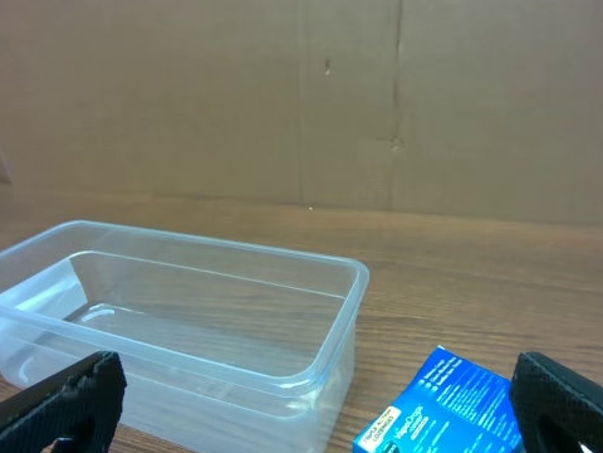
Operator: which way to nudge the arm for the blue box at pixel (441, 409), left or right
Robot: Right
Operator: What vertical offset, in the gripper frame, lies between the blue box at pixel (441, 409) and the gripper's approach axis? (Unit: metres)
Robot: Down by 0.15 m
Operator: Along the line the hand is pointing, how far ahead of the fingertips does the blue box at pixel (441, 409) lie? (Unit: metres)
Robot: 0.12 m
